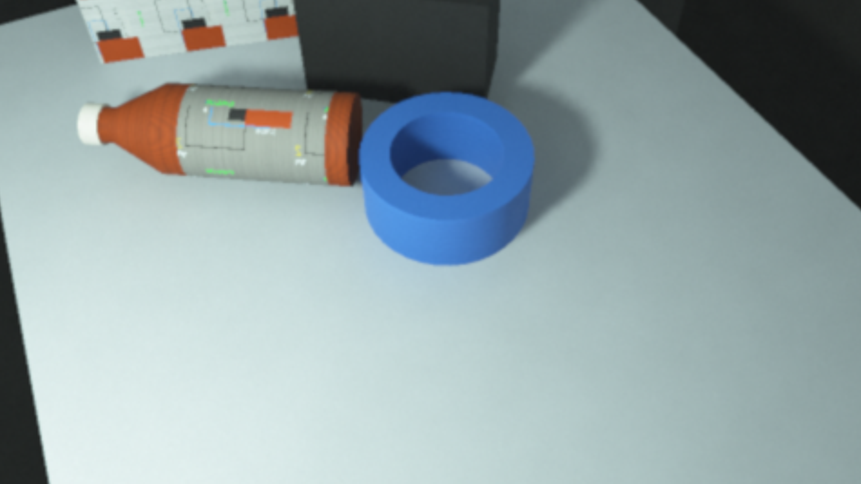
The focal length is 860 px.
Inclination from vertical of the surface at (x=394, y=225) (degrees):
0
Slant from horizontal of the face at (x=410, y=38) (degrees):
90
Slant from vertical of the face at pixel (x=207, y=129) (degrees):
48
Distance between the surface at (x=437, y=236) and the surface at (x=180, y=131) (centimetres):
18.8
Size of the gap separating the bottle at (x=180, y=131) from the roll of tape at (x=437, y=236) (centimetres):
0.8
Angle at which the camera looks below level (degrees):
53
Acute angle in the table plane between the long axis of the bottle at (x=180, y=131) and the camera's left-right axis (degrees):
6
